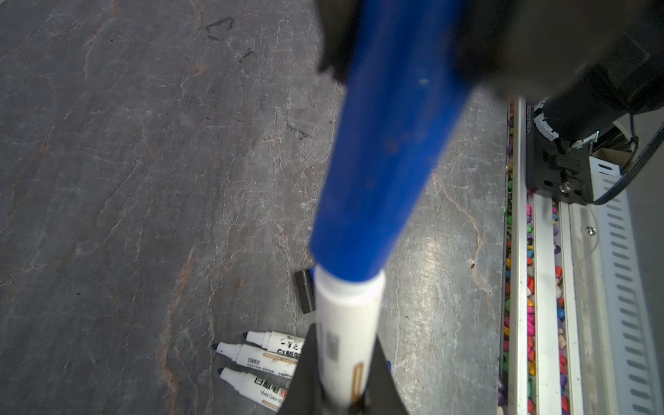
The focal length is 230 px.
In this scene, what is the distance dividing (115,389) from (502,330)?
333mm

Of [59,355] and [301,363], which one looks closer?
[301,363]

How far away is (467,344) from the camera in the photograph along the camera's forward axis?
0.694 feet

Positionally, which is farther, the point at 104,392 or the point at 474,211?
the point at 474,211

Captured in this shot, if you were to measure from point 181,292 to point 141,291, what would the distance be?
35mm

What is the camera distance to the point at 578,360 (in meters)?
0.215

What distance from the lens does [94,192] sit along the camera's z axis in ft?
0.773

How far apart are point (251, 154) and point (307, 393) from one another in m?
0.241

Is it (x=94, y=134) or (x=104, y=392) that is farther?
(x=94, y=134)

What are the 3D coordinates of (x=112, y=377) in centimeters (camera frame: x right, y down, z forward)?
(-17.9, 12.9, 18.6)

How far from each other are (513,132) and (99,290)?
0.474 m

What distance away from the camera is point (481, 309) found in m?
0.223

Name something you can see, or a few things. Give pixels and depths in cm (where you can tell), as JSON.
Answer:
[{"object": "blue pen cap", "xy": [380, 172]}, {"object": "white pen", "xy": [347, 323], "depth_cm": 4.4}]

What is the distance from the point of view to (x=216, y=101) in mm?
283

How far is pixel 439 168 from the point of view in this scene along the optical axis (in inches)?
10.77

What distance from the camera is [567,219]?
0.867 ft

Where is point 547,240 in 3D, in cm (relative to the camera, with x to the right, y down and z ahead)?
(23.1, 3.7, 25.4)

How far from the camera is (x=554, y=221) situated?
268mm
